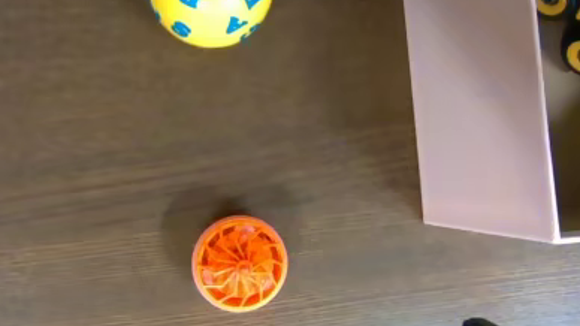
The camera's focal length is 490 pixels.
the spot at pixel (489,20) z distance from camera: 237 mm.
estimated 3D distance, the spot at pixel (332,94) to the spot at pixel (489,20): 95 mm.
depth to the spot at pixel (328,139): 299 mm.
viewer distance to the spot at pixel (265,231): 262 mm.
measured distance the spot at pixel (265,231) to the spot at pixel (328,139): 72 mm.
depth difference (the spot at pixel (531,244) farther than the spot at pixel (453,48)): 62 mm.
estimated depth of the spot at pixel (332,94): 300 mm.
